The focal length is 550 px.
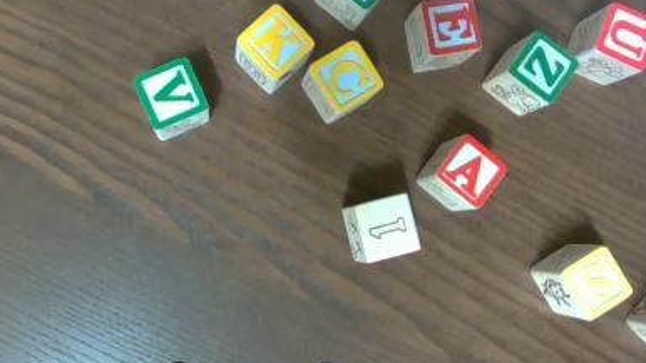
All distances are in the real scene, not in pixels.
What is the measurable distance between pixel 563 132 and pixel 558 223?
0.175ft

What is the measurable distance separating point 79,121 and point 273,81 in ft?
0.362

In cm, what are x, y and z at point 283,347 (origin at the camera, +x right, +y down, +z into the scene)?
(-2.2, 9.2, 29.8)

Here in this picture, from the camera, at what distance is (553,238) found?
1.096 ft

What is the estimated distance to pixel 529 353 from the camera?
32.4cm

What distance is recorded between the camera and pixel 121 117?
292mm

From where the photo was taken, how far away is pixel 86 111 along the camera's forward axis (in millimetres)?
289

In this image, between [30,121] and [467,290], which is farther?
[467,290]

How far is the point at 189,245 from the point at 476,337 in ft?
0.558

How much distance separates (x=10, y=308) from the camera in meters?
0.271

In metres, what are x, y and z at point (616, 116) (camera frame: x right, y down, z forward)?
(0.172, -0.038, 0.349)

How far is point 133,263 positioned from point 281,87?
0.129 m

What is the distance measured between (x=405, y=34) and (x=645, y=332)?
216 mm

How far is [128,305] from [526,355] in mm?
227

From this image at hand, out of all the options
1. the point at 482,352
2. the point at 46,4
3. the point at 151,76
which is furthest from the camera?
the point at 482,352

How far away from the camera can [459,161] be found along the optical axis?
0.295 metres

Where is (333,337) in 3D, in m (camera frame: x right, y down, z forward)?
(0.005, 0.087, 0.304)

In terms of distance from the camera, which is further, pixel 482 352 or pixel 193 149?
pixel 482 352

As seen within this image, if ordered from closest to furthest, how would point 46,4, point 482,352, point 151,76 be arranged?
point 151,76, point 46,4, point 482,352

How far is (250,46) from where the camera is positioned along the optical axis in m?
0.281

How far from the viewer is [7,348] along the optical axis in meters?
0.268

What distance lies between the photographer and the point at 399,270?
1.032 feet
